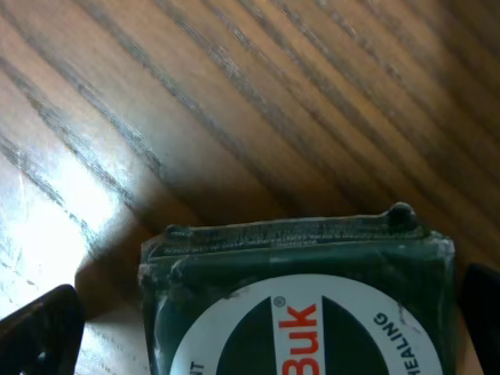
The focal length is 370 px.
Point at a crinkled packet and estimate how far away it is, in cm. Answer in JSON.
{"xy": [310, 298], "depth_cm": 7.3}
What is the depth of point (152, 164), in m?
0.095
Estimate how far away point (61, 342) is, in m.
0.083
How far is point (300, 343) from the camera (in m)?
0.074
